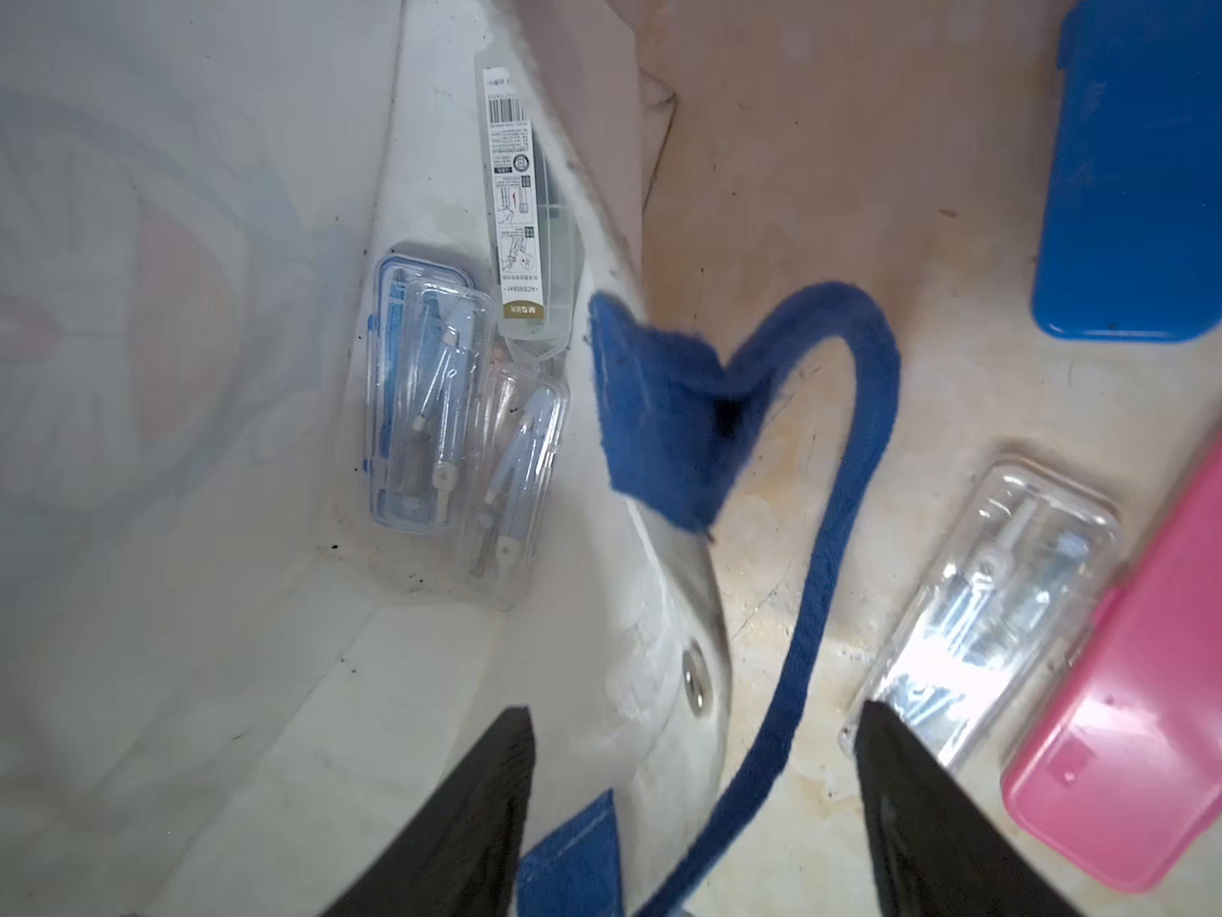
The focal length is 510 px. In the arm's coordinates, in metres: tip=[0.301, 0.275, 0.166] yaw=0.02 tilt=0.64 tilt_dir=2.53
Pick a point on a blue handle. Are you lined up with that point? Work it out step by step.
Blue handle: pixel (841, 510)
Where the gripper would land if lowered vertically: (861, 545)
Offset right in the picture ≈ -0.009 m
Offset up in the picture ≈ 0.014 m
Picture right, in the arm's axes = (cos(yaw), sin(yaw)) = (cos(0.02), sin(0.02)) = (1.000, 0.020)
Picture up, in the arm's axes = (-sin(yaw), cos(yaw)) = (-0.020, 1.000)
Move = offset right · picture right + offset up · picture up = -0.009 · (1.000, 0.020) + 0.014 · (-0.020, 1.000) = (-0.009, 0.014) m
Target = tip + move = (0.301, 0.275) + (-0.009, 0.014) = (0.292, 0.289) m
Length of the move = √((-0.009)² + 0.014²) = 0.017 m
Lined up (within 0.02 m)? 0.017 < 0.02, so yes
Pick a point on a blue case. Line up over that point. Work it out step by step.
Blue case: pixel (1158, 160)
Where the gripper would land if lowered vertically: (861, 545)
Offset right in the picture ≈ 0.087 m
Offset up in the picture ≈ 0.128 m
Picture right, in the arm's axes = (cos(yaw), sin(yaw)) = (cos(0.02), sin(0.02)) = (1.000, 0.020)
Picture up, in the arm's axes = (-sin(yaw), cos(yaw)) = (-0.020, 1.000)
Move = offset right · picture right + offset up · picture up = 0.087 · (1.000, 0.020) + 0.128 · (-0.020, 1.000) = (0.084, 0.130) m
Target = tip + move = (0.301, 0.275) + (0.084, 0.130) = (0.385, 0.405) m
Length of the move = √(0.084² + 0.130²) = 0.155 m
Lined up already (within 0.02 m)? 0.155 ≥ 0.02, so no
